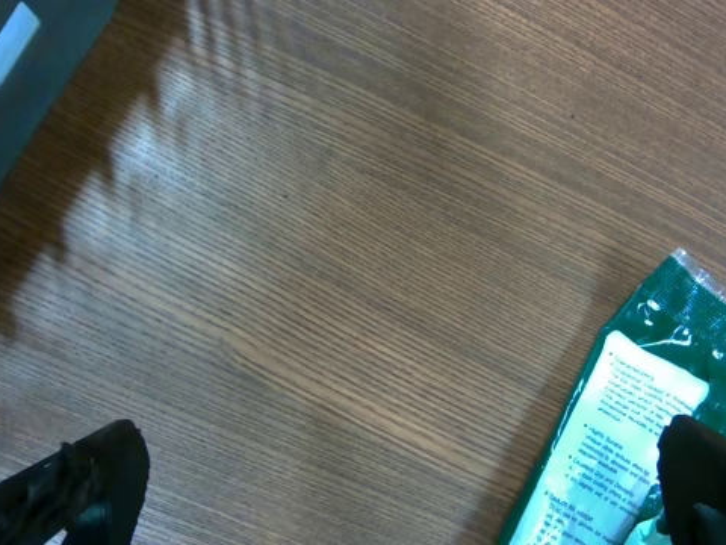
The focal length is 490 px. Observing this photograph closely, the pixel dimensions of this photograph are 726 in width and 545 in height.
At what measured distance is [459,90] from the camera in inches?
8.85

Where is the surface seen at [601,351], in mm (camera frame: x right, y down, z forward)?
(109, 36, 216)

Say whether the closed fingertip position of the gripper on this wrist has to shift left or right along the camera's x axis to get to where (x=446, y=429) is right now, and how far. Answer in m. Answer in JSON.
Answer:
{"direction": "right", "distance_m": 0.030}

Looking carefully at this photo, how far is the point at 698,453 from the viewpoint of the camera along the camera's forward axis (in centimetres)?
7.8

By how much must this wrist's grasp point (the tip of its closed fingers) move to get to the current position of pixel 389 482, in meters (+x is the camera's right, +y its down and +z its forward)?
(0.004, 0.057, 0.117)

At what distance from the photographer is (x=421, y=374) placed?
0.215 metres

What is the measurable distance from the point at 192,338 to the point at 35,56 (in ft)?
0.383

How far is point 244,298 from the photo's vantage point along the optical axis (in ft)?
0.699

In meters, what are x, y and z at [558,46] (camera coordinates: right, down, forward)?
(0.095, -0.110, 0.230)

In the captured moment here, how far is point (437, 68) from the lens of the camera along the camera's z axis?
8.86 inches

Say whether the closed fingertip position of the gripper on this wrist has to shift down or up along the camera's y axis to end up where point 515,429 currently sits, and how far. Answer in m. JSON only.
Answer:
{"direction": "down", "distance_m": 0.037}

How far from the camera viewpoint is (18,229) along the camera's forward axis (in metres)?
0.209

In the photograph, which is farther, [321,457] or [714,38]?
[714,38]

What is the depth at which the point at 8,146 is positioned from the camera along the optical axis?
202 mm

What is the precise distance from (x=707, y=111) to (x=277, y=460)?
0.265 metres

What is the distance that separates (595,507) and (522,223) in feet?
0.430

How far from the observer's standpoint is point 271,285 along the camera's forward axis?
0.702 feet

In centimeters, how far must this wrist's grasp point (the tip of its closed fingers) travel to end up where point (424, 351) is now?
12.3

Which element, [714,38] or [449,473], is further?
[714,38]

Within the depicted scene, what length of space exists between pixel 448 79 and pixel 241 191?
0.351ft

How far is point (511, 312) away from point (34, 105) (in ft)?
0.702

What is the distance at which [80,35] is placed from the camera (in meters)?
0.207

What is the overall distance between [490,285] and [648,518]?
12.5 centimetres

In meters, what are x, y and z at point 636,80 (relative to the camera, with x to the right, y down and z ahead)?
(0.135, -0.095, 0.231)
